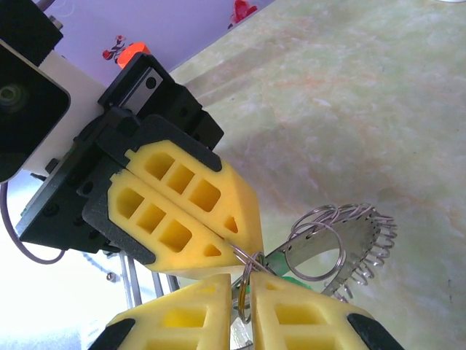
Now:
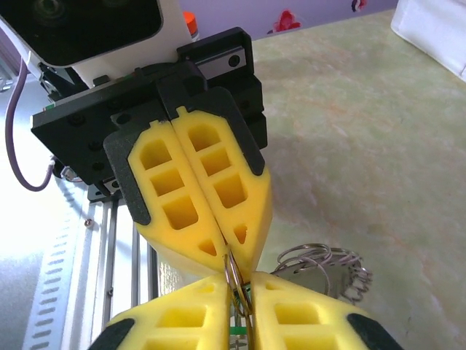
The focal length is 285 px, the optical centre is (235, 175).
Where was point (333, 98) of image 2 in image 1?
[306, 70]
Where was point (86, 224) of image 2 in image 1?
[108, 278]
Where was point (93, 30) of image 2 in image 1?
moved
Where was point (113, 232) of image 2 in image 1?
[134, 277]
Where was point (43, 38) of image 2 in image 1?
moved
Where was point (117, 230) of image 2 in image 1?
[137, 274]
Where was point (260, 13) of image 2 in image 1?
[213, 12]
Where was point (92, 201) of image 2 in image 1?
[108, 254]
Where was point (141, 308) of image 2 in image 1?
on the gripper
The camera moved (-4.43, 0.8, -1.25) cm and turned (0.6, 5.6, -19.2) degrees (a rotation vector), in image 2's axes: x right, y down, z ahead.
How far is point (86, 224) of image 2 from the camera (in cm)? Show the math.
Same point in image 1: (108, 278)
Lens distortion: small
With the camera's turn undone = (108, 278) rotated by (-0.6, -5.6, 19.2) degrees = (43, 232)
Shift in x = 43 − 86 = -43 px
Pixels from centre = 43 − 235 = -192 px
Depth = (focal length × move right − pixels from centre × move ahead) ÷ shift = (285 × (-4.43) − (-192) × (-1.25)) ÷ (-43) = (-1262.55 − 240) ÷ (-43) = -1502.55 ÷ (-43) = 34.9 cm
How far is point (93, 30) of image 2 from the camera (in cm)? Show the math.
Same point in image 1: it moved, so can't triangulate
Depth ≈ 9.5 cm
